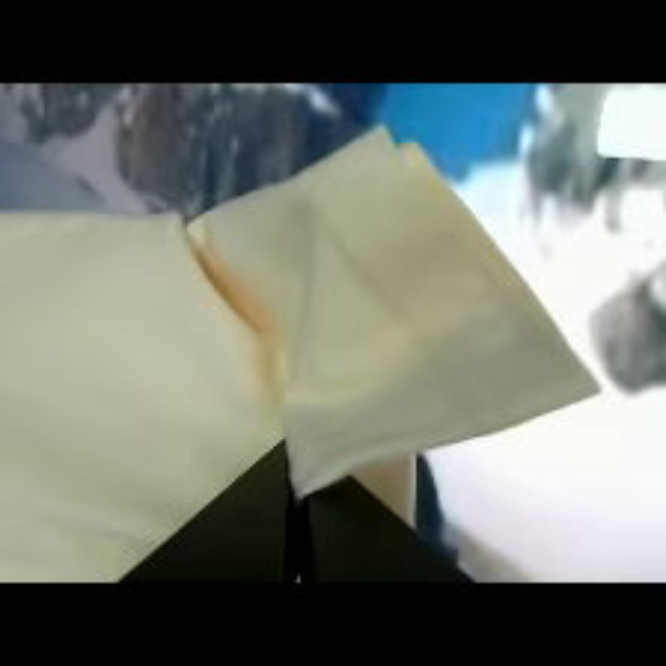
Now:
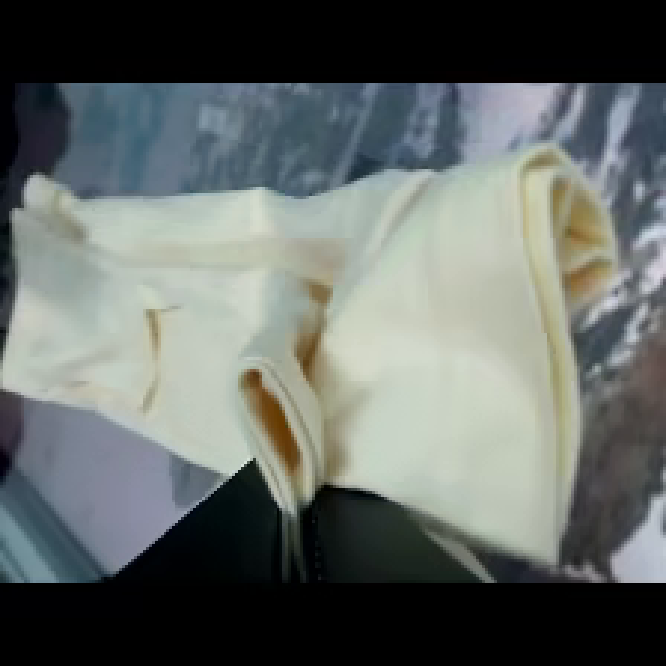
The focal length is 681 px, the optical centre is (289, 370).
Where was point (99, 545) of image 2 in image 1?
out of view
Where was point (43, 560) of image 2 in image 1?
out of view
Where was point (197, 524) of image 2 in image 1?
on the gripper
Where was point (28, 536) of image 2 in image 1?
out of view
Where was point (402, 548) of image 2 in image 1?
on the gripper
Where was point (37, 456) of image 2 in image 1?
out of view
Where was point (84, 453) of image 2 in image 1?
out of view
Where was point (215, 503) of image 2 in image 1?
on the gripper
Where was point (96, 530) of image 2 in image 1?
out of view
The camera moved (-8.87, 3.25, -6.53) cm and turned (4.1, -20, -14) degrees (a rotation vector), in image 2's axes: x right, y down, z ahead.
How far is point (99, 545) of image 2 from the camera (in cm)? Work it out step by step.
Match in image 1: out of view, so can't triangulate
Estimated depth ≈ 66.1 cm
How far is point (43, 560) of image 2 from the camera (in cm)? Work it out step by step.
Match in image 1: out of view, so can't triangulate
Estimated depth ≈ 71.3 cm
